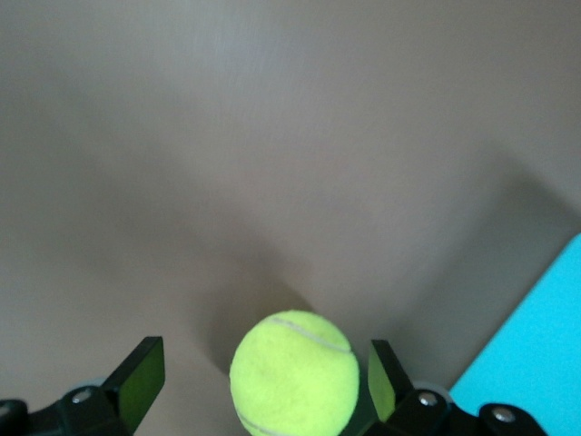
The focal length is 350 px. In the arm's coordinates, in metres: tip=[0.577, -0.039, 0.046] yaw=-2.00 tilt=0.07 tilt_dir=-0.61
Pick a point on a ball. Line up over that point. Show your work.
Ball: pixel (295, 372)
Where the gripper would land: (269, 347)
Error right in the picture: about 0.011 m
Error up in the picture: about -0.006 m
Picture right, in the arm's axes = (cos(yaw), sin(yaw)) = (cos(-2.00), sin(-2.00)) = (-0.416, -0.909)
Picture up, in the arm's axes = (-sin(yaw), cos(yaw)) = (0.909, -0.416)
Move = error right * picture right + error up * picture up = 0.011 * (-0.416, -0.909) + (-0.006) * (0.909, -0.416) = (-0.010, -0.008) m
Goal = tip + move = (0.577, -0.039) + (-0.010, -0.008) = (0.567, -0.047) m
Distance to move = sqrt((-0.010)^2 + (-0.008)^2) = 0.013 m
Already lined up (within 0.02 m)? 0.013 < 0.02, so yes
